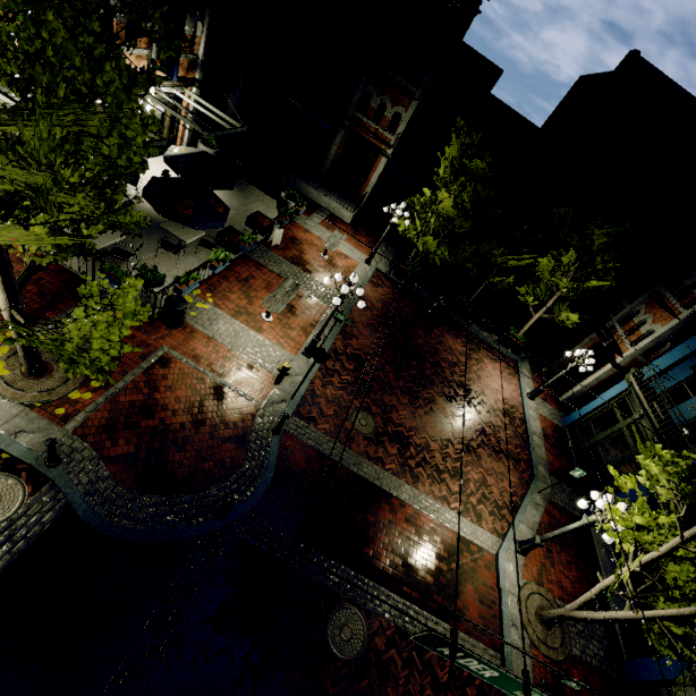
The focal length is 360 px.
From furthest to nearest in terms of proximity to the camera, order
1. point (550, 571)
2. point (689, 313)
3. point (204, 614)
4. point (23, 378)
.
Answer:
1. point (689, 313)
2. point (550, 571)
3. point (23, 378)
4. point (204, 614)

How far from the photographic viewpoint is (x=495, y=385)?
17.9 m

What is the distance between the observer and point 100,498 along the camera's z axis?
24.4 ft

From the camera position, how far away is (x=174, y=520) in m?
7.79

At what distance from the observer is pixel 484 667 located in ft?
13.1

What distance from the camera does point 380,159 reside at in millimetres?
22010

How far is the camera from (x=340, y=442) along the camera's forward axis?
1125cm

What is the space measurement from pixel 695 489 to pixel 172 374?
12226 mm

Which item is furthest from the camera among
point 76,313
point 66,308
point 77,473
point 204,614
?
point 66,308

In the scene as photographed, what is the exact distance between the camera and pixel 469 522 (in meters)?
11.5

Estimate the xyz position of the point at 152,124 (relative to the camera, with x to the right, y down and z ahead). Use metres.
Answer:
(-2.93, -3.36, 5.47)

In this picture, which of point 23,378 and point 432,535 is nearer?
point 23,378

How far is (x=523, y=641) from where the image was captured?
4.17m

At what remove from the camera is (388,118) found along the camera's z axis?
2074 centimetres

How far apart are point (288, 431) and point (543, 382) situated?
1604cm

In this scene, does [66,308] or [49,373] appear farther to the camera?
[66,308]

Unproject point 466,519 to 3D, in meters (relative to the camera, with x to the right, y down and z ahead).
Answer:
(3.79, 5.48, 11.53)

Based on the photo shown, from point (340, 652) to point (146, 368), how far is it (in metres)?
8.16

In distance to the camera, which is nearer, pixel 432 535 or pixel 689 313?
pixel 432 535

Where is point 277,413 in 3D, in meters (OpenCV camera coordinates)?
(-2.08, 1.93, 10.71)

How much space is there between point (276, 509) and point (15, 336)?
6639mm

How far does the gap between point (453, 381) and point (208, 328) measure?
1070 cm

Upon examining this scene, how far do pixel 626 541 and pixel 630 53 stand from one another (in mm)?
23701
